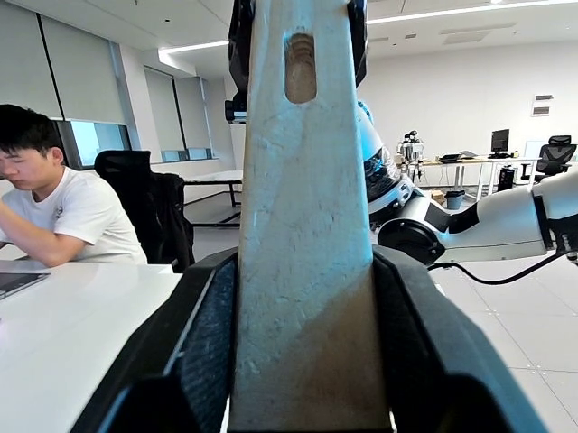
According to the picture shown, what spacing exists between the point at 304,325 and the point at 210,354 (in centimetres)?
2.4

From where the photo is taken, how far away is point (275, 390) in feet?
0.219

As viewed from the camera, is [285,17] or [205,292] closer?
[205,292]

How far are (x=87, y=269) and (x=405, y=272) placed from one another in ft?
3.461

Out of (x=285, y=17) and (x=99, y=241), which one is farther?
(x=99, y=241)

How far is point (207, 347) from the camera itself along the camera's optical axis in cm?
6.0

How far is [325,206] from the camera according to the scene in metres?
0.082

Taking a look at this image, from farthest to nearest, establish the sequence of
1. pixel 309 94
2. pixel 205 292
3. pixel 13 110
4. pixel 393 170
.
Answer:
pixel 13 110 > pixel 393 170 > pixel 309 94 > pixel 205 292

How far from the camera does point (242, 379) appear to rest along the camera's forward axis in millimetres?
68

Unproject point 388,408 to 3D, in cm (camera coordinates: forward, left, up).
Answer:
(6.6, -2.1, -4.2)

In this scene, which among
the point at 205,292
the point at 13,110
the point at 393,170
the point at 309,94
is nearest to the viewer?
the point at 205,292

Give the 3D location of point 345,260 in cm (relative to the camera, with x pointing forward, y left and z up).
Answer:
(7.6, -1.3, -0.7)

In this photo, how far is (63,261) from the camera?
877mm

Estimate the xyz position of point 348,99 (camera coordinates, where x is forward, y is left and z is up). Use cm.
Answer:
(9.2, -1.7, 4.5)

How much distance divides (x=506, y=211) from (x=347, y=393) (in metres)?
0.321

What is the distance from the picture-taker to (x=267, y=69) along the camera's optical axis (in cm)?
9.5

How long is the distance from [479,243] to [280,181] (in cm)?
31.2

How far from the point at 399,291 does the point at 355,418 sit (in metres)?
0.032

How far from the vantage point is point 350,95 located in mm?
92

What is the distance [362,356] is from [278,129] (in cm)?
7.3

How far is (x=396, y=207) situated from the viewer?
32.4 cm

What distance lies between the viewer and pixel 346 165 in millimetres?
85

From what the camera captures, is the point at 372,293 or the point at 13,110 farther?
the point at 13,110
